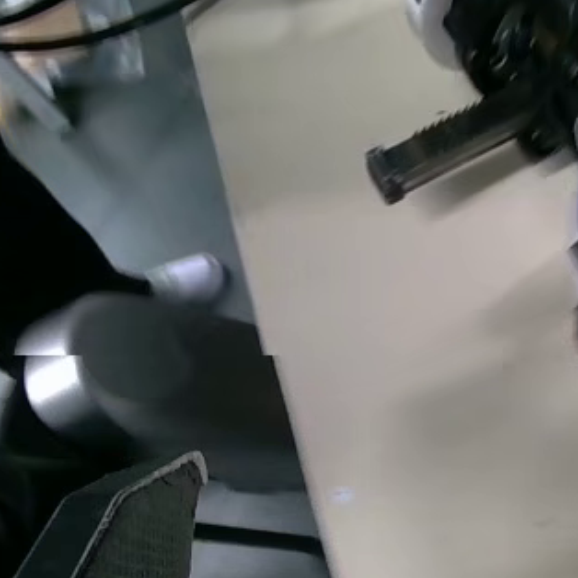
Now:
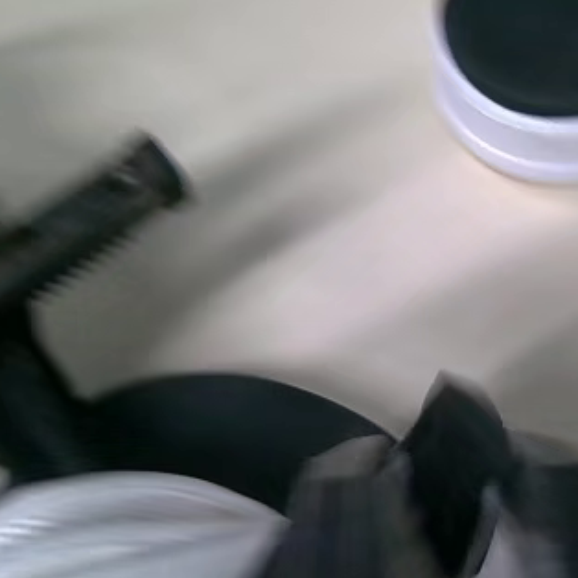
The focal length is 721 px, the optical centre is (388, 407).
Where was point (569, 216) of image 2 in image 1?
out of view
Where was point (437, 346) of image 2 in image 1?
out of view
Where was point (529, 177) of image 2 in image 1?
out of view
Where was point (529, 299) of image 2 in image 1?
out of view
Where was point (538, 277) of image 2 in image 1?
out of view
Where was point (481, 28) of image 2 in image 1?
out of view
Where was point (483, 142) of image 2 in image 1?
out of view
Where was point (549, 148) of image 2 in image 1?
out of view
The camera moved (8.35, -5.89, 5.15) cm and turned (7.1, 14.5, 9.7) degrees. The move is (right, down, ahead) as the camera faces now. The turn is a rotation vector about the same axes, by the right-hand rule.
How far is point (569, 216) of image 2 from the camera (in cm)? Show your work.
Same point in image 1: out of view, so can't triangulate
Depth ~ 17.9 cm
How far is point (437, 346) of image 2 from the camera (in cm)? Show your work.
Same point in image 1: out of view, so can't triangulate
Depth ~ 17.0 cm
